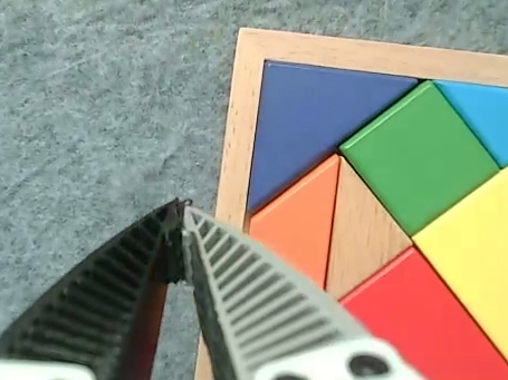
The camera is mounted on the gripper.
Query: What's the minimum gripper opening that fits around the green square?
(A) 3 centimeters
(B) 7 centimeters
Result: A
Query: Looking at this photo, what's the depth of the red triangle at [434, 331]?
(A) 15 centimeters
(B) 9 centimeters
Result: A
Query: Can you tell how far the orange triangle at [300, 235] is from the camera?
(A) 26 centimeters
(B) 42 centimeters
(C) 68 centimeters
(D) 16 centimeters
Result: D
